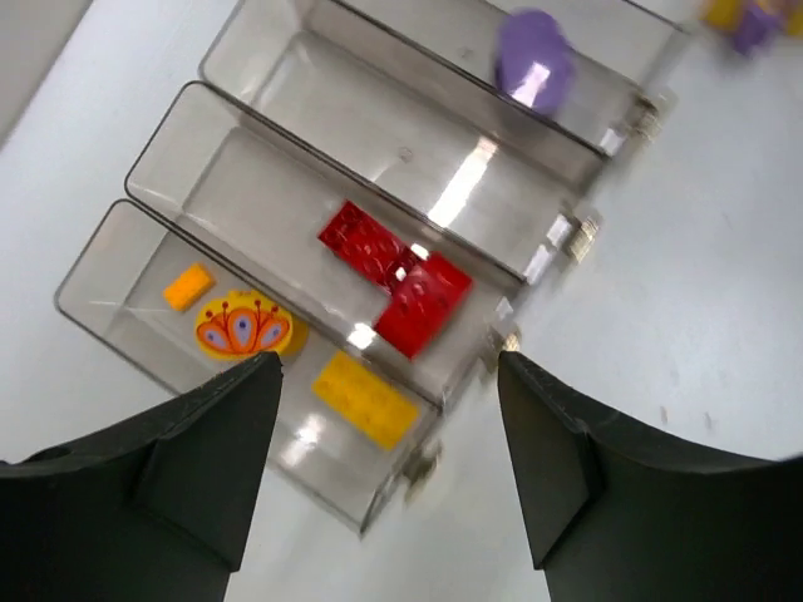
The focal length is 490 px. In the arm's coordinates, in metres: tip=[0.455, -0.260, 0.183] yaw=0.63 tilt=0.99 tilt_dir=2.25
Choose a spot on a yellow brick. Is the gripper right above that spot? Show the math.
Yellow brick: at (365, 398)
Where the gripper would land: (413, 359)
Gap right in the picture: about -0.031 m
Gap up in the picture: about -0.024 m
Picture right, in the arm's axes = (cos(yaw), sin(yaw)) = (cos(0.63), sin(0.63)) = (0.808, 0.589)
Picture up, in the arm's axes = (-sin(yaw), cos(yaw)) = (-0.589, 0.808)
Move = gap right * picture right + gap up * picture up = -0.031 * (0.808, 0.589) + (-0.024) * (-0.589, 0.808) = (-0.011, -0.038) m
Goal = tip + move = (0.455, -0.260) + (-0.011, -0.038) = (0.444, -0.298) m
Length of the move = sqrt((-0.011)^2 + (-0.038)^2) = 0.040 m
Lined up (within 0.02 m)? 0.040 >= 0.02, so no
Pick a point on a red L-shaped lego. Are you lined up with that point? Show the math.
Red L-shaped lego: at (395, 275)
Where the gripper would land: (413, 359)
Gap right in the picture: about -0.011 m
Gap up in the picture: about 0.050 m
Picture right, in the arm's axes = (cos(yaw), sin(yaw)) = (cos(0.63), sin(0.63)) = (0.808, 0.589)
Picture up, in the arm's axes = (-sin(yaw), cos(yaw)) = (-0.589, 0.808)
Move = gap right * picture right + gap up * picture up = -0.011 * (0.808, 0.589) + 0.050 * (-0.589, 0.808) = (-0.038, 0.034) m
Goal = tip + move = (0.455, -0.260) + (-0.038, 0.034) = (0.417, -0.226) m
Length of the move = sqrt((-0.038)^2 + 0.034^2) = 0.051 m
Lined up (within 0.02 m)? 0.051 >= 0.02, so no
